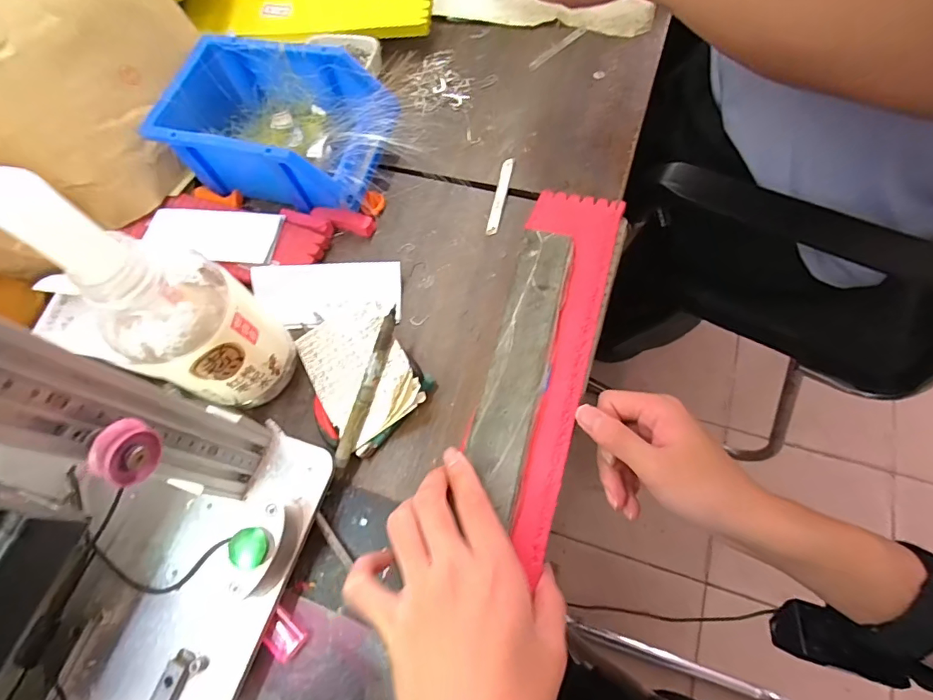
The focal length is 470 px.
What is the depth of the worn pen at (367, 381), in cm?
33.6
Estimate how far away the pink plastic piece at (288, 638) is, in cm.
29.7
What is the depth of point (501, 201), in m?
0.41
